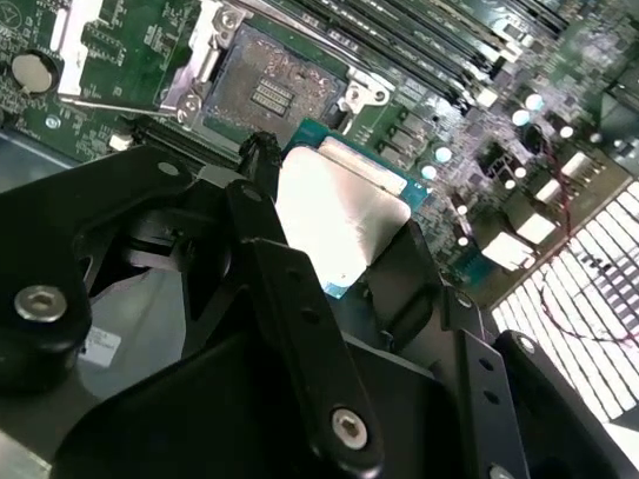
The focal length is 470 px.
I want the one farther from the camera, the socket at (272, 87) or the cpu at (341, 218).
the socket
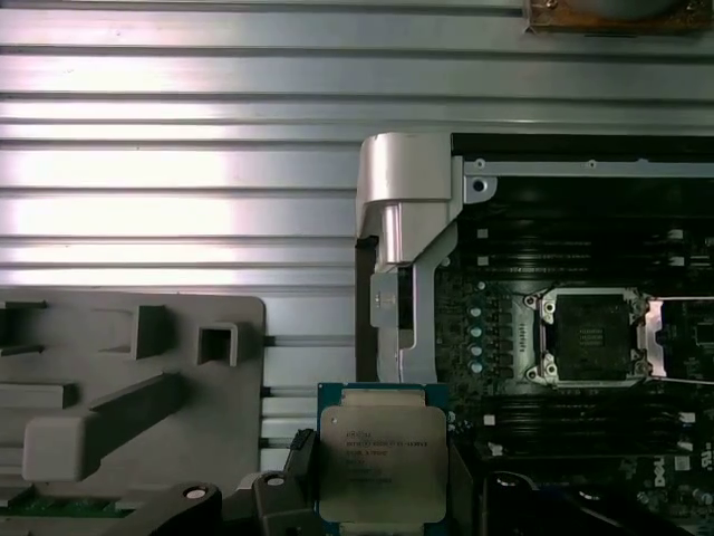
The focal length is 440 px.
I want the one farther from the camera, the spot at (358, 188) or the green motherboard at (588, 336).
the green motherboard at (588, 336)
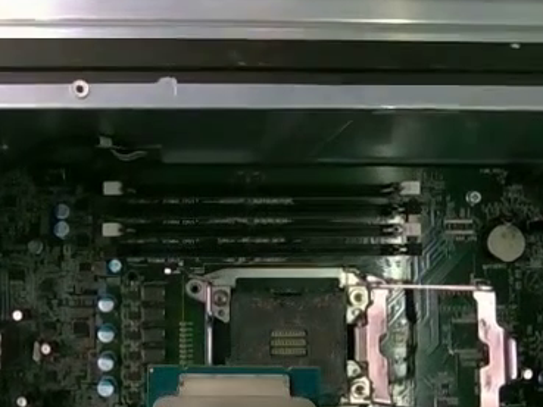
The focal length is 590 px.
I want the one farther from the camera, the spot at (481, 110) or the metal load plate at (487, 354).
the metal load plate at (487, 354)
